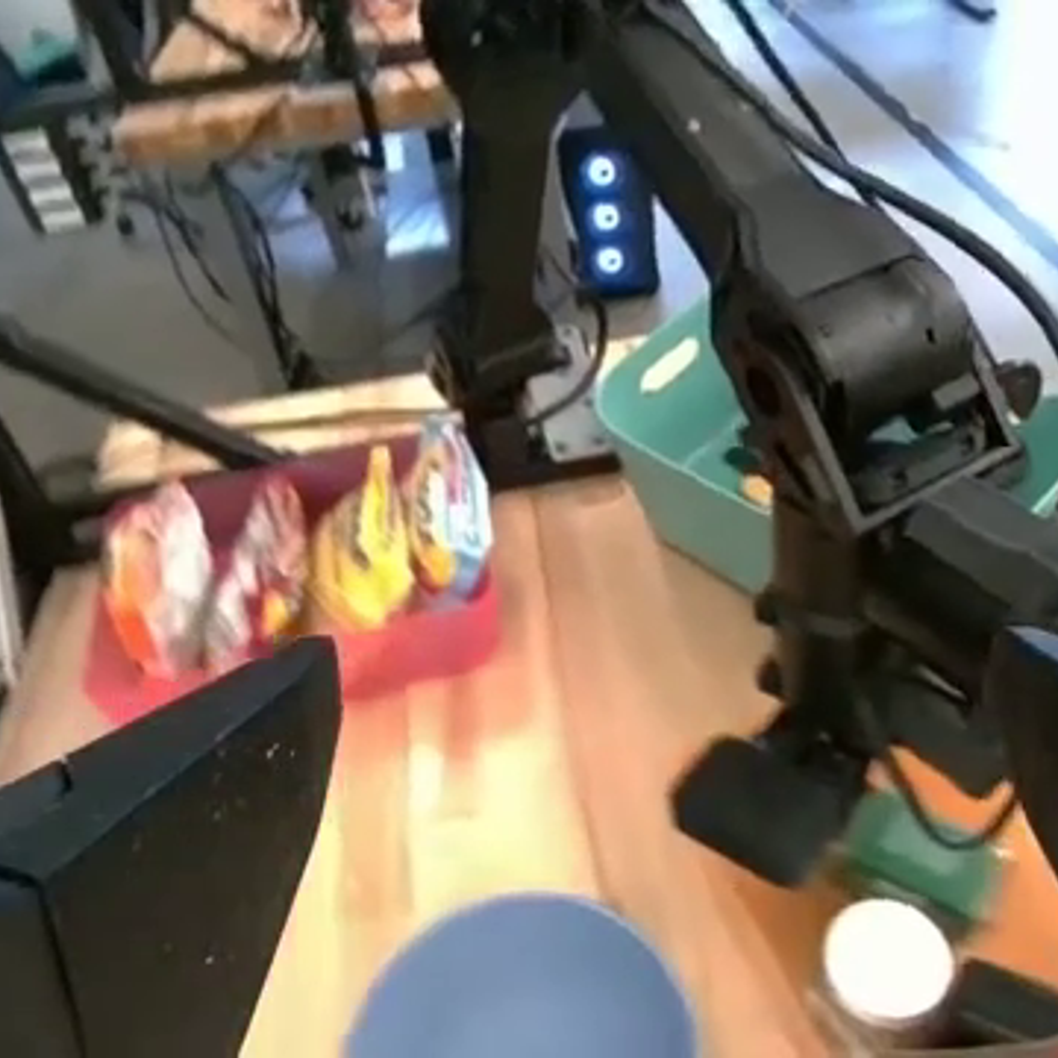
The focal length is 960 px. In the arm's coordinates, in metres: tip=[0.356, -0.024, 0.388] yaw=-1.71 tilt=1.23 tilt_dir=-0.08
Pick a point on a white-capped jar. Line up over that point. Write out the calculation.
White-capped jar: pixel (894, 956)
Spot straight below the gripper: below the image
Error right in the image: about 0.059 m
Error up in the image: about 0.102 m
Image right, in the arm's axes = (cos(yaw), sin(yaw)) = (cos(-1.71), sin(-1.71)) = (-0.139, -0.990)
Image up, in the arm's axes = (-sin(yaw), cos(yaw)) = (0.990, -0.139)
Move = error right * image right + error up * image up = 0.059 * (-0.139, -0.990) + 0.102 * (0.990, -0.139) = (0.093, -0.073) m
New position = tip + move = (0.356, -0.024) + (0.093, -0.073) = (0.449, -0.097) m
Distance to move = sqrt(0.093^2 + (-0.073)^2) = 0.118 m
Lined up already (within 0.02 m)? 0.118 >= 0.02, so no
